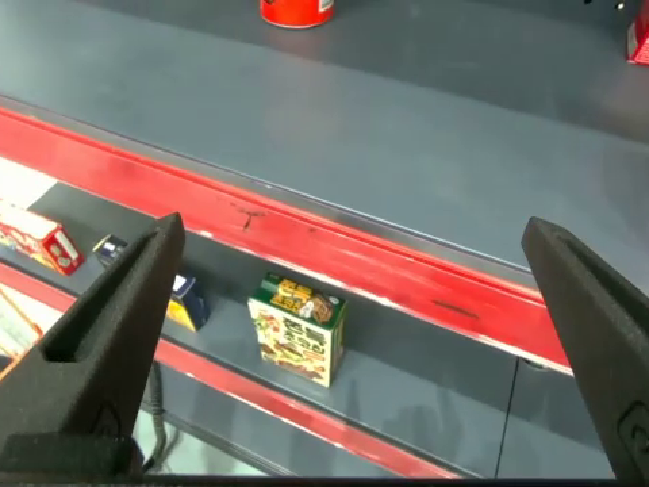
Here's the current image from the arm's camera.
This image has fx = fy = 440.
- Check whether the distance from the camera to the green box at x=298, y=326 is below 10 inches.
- No.
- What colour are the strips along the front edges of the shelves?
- Red
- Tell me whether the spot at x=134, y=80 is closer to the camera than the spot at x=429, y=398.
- Yes.
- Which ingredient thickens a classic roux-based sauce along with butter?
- Flour
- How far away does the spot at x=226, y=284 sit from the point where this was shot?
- The spot at x=226, y=284 sits about 27.3 inches away.
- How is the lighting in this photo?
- Bright and fairly even
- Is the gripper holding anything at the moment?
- No, the gripper's fingers are open and nothing is between them.
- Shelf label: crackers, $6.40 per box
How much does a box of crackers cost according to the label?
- $6.40
